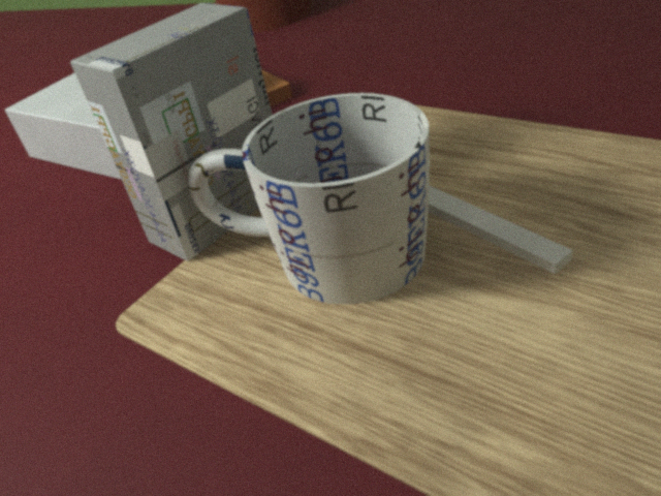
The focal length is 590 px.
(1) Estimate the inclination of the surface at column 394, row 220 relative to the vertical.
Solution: 4 deg
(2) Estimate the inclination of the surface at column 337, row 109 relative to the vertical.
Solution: 1 deg
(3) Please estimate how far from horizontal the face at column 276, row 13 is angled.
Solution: 90 deg
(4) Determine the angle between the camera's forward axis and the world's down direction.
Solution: 52 deg
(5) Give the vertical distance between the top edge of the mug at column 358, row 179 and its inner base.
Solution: 7 centimeters
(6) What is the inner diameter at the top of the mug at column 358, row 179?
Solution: 8 centimeters
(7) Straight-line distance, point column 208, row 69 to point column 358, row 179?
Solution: 11 centimeters
